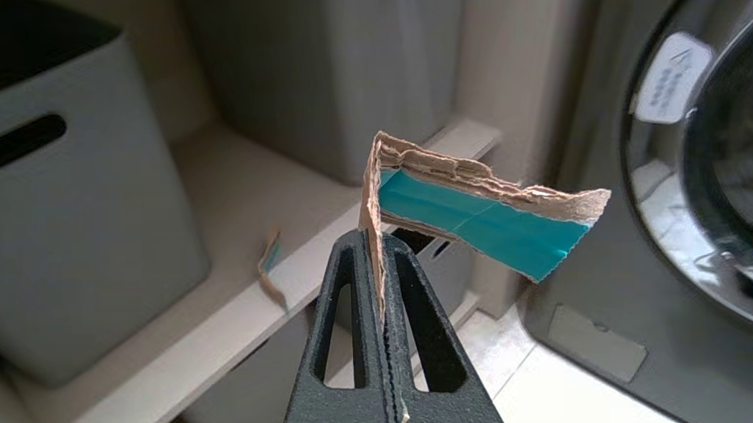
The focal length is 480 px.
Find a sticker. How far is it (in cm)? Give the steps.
Pixel: (682, 58)
Edges: (648, 69), (692, 91)
Size in the image = sqrt((692 - 648)^2 + (91 - 69)^2) = 49 px
Physical size: about 5.2 cm
Depth = focal length * physical size / size in the image = 480 * 5.2 / 49 = 50.9 cm
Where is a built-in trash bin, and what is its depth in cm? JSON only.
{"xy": [330, 67], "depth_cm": 54.9}
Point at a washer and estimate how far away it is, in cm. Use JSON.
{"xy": [666, 307], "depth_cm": 70.2}
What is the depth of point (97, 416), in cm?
49.4
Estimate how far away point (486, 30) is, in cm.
65.4
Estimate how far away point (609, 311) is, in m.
0.792
